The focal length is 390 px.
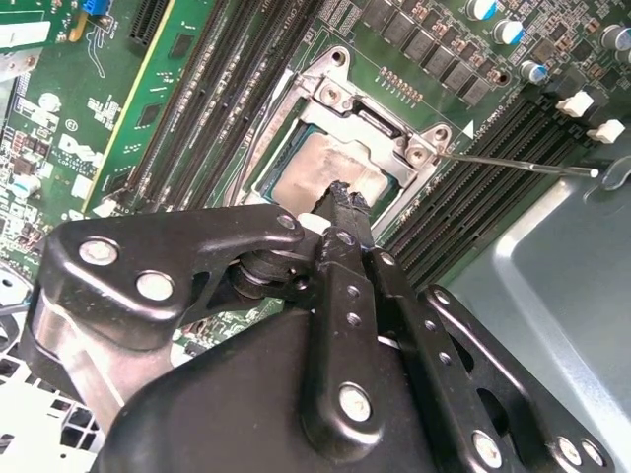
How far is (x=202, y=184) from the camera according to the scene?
185mm

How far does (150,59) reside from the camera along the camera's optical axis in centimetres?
12.7

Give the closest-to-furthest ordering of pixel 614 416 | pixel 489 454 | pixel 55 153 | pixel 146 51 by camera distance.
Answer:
1. pixel 489 454
2. pixel 614 416
3. pixel 146 51
4. pixel 55 153

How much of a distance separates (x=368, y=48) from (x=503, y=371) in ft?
0.411

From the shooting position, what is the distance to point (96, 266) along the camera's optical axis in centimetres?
6.5

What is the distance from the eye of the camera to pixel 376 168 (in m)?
0.175

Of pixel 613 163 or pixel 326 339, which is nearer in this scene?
pixel 326 339

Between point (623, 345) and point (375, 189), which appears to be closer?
point (623, 345)

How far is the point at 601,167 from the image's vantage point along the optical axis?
0.560ft

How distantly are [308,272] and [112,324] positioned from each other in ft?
0.190

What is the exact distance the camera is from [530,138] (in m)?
0.172

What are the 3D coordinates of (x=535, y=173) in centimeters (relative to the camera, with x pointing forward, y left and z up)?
(18.1, -10.4, 2.8)

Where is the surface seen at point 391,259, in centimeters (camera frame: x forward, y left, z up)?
(13.1, -2.6, -0.8)

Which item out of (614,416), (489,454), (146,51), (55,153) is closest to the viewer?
(489,454)

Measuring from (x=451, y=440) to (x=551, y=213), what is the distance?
0.159 metres

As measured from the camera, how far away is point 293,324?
0.266 feet

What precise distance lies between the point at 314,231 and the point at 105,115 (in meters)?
0.113

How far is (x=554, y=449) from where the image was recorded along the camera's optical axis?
7.8 cm

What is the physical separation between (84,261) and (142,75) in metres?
0.088

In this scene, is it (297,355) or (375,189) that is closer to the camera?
(297,355)

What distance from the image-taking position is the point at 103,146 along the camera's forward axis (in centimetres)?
17.7

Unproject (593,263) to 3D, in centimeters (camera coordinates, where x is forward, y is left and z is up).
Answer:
(15.8, -11.4, -1.2)

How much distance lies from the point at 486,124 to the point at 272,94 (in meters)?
0.094
